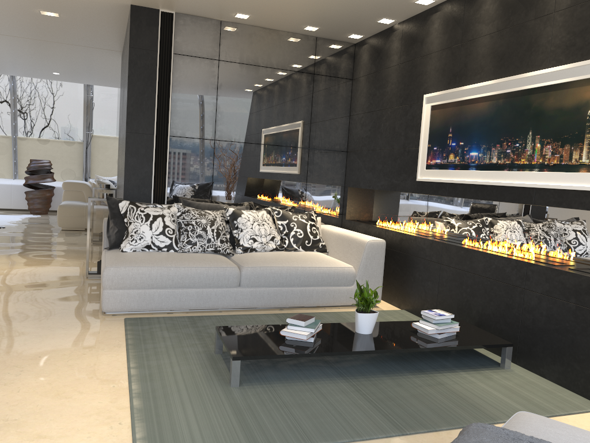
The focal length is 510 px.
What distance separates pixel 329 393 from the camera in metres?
2.96

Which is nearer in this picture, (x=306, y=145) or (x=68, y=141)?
(x=306, y=145)

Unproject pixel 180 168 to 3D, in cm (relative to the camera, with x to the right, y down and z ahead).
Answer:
(-127, -58, 564)

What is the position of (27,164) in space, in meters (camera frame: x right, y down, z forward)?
(-6.38, -1.37, 12.22)

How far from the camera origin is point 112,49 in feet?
24.4

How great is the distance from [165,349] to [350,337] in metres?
1.27

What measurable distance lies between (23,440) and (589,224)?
3.64 meters

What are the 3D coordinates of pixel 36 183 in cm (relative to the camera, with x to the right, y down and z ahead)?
(-572, -85, 1128)

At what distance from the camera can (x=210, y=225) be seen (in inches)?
196

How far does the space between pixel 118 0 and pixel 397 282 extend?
13.2 ft

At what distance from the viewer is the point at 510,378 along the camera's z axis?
3399 mm

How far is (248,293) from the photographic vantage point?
181 inches

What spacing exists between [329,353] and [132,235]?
8.03 ft

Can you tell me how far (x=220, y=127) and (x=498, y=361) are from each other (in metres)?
3.72

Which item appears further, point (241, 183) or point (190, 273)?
point (241, 183)

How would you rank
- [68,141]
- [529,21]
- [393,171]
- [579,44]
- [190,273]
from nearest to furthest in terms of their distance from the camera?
[579,44]
[529,21]
[190,273]
[393,171]
[68,141]

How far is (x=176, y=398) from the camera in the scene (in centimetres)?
276

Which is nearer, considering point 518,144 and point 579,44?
point 579,44

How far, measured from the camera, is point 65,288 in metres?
5.02

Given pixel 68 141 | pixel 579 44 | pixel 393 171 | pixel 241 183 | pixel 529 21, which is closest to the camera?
pixel 579 44

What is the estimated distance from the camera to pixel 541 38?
355 cm

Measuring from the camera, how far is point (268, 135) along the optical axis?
19.5 feet

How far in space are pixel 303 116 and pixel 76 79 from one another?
6519 millimetres
